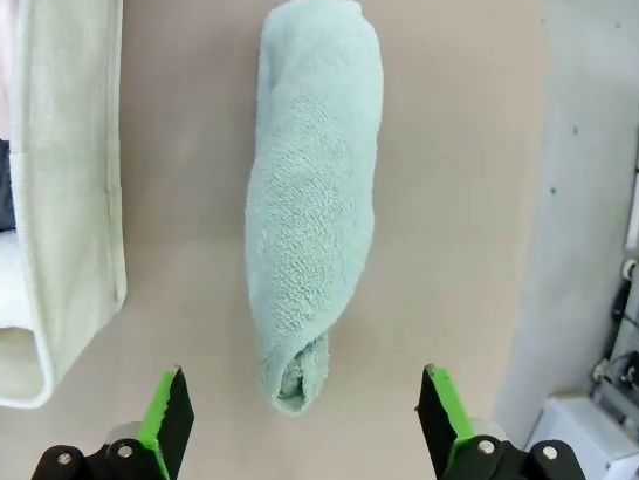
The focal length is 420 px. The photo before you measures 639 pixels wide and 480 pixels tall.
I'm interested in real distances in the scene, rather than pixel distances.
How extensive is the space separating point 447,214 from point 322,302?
0.751 ft

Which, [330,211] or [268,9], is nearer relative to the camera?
[330,211]

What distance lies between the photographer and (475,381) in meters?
0.40

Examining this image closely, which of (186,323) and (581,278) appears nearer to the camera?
(186,323)

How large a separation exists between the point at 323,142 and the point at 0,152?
20.4 cm

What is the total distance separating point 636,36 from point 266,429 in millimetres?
1942

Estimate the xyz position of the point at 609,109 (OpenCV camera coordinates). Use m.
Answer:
(1.118, -0.511, 1.317)

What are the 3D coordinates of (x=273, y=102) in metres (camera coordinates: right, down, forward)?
(-0.026, -0.077, 0.229)

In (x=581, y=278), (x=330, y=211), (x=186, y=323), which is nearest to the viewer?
(x=330, y=211)

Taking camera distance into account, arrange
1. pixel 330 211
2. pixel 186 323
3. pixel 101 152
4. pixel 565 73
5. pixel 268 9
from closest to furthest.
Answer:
pixel 330 211 < pixel 101 152 < pixel 268 9 < pixel 186 323 < pixel 565 73

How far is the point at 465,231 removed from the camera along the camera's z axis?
0.36 m

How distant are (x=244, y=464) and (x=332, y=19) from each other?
0.41 meters

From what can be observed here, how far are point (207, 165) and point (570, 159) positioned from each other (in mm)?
1451

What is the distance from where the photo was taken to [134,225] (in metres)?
0.31

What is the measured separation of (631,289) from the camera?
4.913 feet

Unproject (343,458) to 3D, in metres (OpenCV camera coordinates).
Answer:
(0.026, 0.228, 0.405)

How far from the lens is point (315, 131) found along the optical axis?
19.7 centimetres

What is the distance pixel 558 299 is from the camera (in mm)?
1483

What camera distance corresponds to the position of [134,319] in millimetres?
332

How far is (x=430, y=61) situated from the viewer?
12.34 inches

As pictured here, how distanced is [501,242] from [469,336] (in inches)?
3.75

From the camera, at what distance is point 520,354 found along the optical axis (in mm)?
1524

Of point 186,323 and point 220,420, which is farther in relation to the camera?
point 220,420
